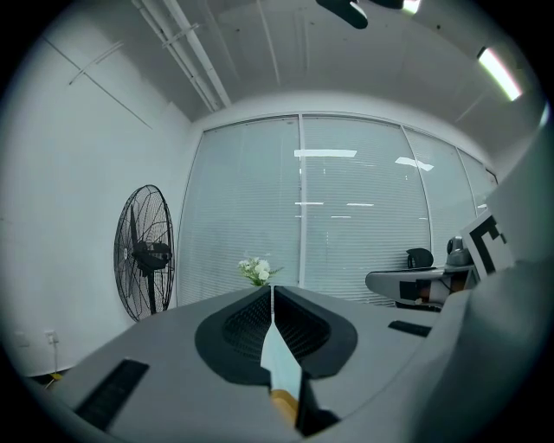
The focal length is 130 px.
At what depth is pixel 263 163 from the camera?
1.02 metres

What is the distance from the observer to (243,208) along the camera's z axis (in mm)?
985

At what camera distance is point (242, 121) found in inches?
44.40

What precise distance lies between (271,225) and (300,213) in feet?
0.74

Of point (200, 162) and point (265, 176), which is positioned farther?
point (200, 162)

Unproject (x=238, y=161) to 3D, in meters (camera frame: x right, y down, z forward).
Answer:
(-0.325, -0.534, 1.071)

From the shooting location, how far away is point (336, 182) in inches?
35.24

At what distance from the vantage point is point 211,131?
3.986 ft

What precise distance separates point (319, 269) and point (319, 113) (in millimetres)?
1363

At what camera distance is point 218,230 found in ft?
3.25

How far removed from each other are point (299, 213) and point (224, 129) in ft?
3.96

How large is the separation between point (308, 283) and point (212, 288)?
2.436 feet

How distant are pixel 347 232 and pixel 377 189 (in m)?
0.43

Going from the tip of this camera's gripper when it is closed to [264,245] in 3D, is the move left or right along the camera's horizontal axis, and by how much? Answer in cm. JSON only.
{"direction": "left", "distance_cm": 8.4}

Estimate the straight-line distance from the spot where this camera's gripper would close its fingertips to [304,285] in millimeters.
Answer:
820

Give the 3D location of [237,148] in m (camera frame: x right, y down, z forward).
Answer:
(-0.350, -0.684, 1.099)

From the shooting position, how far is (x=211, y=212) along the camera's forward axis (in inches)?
40.58

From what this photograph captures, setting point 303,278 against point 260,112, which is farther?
point 260,112

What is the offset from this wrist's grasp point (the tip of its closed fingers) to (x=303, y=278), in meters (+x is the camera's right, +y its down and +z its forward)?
(0.178, 0.321, 0.701)

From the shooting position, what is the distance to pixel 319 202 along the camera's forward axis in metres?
0.89

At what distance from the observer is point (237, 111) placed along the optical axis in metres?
1.18

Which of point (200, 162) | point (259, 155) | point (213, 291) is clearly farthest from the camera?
point (200, 162)

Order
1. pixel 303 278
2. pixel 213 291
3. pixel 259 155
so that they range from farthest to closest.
pixel 259 155 → pixel 213 291 → pixel 303 278

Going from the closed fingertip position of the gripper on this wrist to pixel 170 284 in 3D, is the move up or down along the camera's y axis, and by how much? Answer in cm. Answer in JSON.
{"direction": "down", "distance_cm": 18.6}

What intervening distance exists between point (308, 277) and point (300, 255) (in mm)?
159

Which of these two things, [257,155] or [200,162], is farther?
[200,162]

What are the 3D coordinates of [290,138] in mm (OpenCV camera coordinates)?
(132, -723, 1022)
